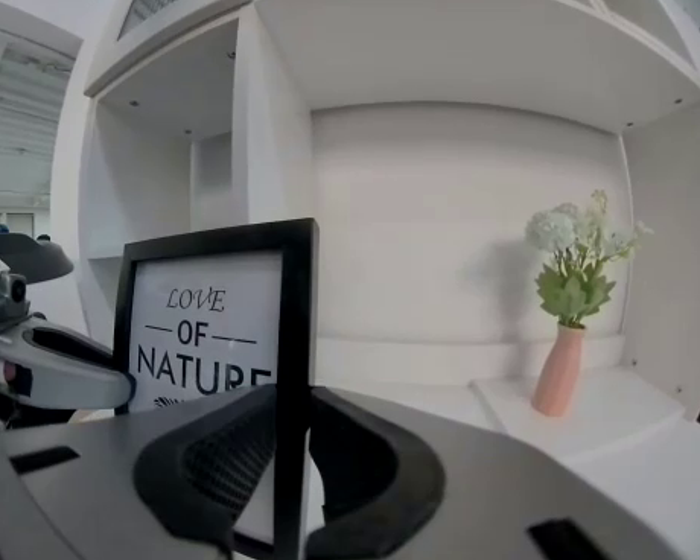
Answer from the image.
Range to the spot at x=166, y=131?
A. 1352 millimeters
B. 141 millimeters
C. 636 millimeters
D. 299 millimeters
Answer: D.
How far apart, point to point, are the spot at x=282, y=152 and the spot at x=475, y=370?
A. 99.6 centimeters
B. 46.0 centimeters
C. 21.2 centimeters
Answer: B.
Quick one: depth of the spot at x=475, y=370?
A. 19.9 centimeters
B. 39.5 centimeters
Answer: B.
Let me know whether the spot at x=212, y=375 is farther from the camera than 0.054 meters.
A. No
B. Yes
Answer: B.
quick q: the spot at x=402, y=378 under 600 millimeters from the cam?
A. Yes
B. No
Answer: A.
